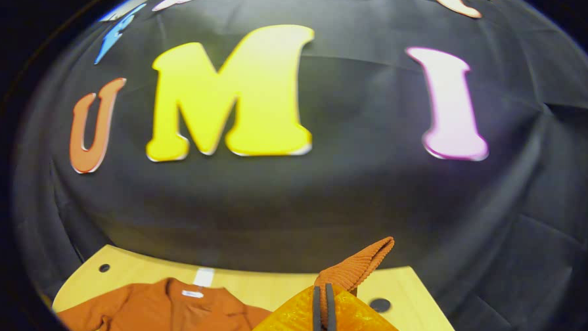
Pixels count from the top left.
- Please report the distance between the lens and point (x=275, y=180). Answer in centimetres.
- 39.3 cm
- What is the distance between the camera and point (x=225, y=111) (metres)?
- 0.373 m
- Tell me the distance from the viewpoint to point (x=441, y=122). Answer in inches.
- 13.7 in
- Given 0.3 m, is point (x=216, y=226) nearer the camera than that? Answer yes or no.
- No
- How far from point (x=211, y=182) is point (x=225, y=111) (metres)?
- 0.158 m
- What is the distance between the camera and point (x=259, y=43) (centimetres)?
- 35.4 cm
